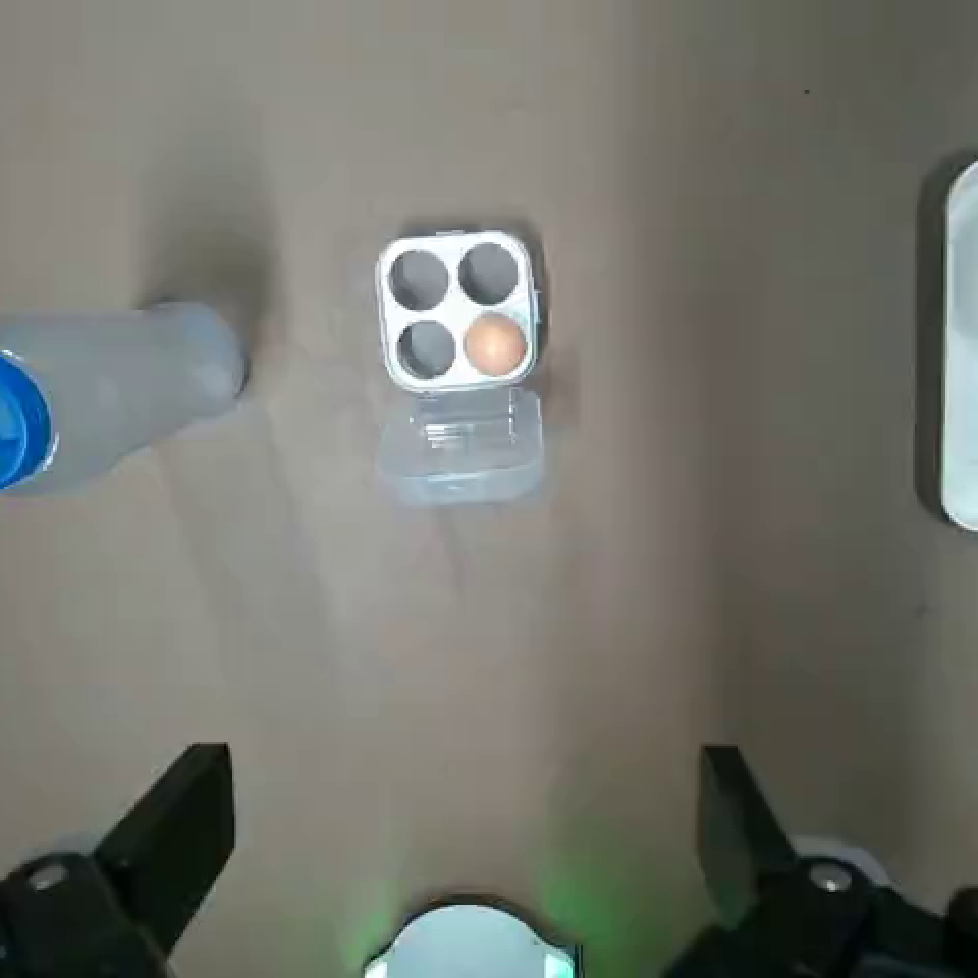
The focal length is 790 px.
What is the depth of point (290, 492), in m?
0.602
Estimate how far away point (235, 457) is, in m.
0.595
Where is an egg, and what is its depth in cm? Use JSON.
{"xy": [494, 341], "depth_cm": 52.3}
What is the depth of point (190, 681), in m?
0.646
